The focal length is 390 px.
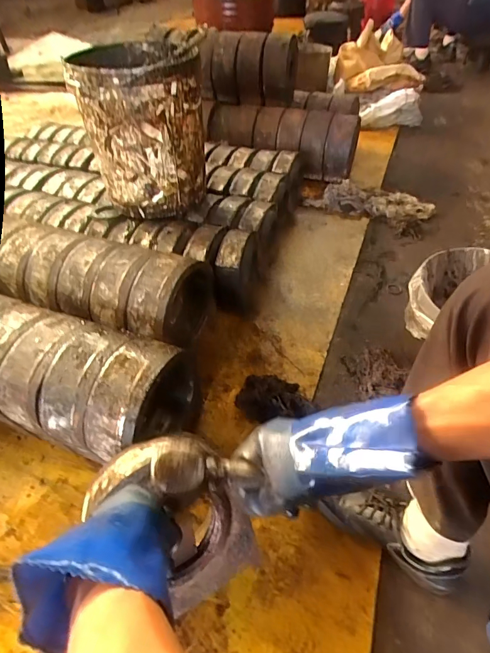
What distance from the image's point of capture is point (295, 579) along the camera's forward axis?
2.060ft

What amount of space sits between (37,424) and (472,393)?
0.646m

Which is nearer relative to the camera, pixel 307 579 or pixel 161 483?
pixel 161 483

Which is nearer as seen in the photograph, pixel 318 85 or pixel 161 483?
pixel 161 483

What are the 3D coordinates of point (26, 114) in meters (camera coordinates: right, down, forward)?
(-1.118, -1.083, 2.006)

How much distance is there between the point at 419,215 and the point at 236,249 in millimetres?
765

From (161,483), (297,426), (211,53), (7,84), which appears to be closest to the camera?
(161,483)

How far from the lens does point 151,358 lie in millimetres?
647

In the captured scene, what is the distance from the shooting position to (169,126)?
0.864 meters

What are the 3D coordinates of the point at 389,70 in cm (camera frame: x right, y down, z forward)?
(70.9, -125.7, 192.4)

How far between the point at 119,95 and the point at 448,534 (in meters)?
0.953

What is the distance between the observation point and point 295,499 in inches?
13.85

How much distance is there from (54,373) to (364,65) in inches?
80.36

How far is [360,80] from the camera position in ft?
6.177

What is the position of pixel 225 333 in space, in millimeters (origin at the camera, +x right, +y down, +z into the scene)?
(-50, 17, 988)

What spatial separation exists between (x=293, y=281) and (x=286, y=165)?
1.378ft

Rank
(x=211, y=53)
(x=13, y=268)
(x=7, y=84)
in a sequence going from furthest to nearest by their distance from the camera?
(x=7, y=84), (x=211, y=53), (x=13, y=268)

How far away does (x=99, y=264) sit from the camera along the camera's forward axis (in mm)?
832

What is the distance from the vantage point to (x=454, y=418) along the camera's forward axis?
0.313m

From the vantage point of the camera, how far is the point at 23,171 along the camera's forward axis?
1196 millimetres

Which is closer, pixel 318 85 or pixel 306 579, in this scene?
pixel 306 579

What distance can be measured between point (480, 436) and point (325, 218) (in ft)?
3.795

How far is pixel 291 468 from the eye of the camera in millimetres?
356
